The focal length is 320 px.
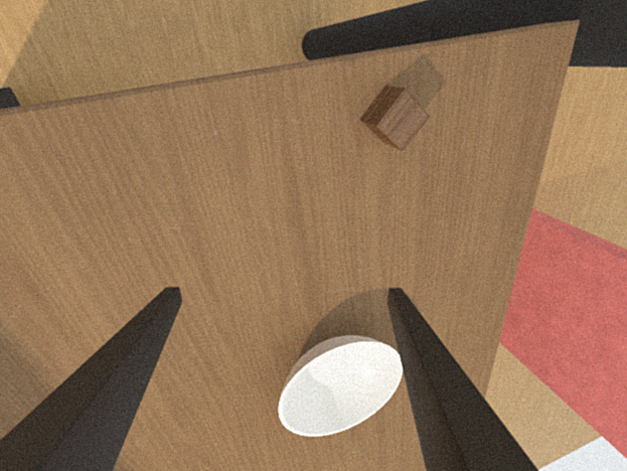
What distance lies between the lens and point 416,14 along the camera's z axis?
491mm

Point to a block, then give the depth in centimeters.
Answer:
[394, 116], 20.3 centimeters

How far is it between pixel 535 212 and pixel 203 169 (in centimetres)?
156.3

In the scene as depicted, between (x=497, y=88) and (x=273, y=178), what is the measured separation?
187 millimetres

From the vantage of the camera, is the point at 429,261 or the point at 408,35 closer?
the point at 429,261

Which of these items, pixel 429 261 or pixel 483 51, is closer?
pixel 483 51

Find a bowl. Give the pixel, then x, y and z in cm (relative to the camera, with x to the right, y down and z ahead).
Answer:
(339, 385), at (2.8, 16.3, 35.0)

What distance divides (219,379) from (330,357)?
0.109 m

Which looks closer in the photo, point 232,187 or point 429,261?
point 232,187

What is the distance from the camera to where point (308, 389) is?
336 mm

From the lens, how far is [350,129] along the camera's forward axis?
0.227 meters

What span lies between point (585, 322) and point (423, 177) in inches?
56.53

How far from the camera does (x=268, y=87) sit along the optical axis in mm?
198

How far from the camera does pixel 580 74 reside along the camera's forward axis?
54.73 inches

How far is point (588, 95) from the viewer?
4.791 feet

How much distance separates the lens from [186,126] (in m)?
0.194

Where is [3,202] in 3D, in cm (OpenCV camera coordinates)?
(-17.5, -1.9, 18.2)

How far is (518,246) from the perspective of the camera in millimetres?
348

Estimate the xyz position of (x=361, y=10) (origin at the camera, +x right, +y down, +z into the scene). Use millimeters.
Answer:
(148, -703, 1008)
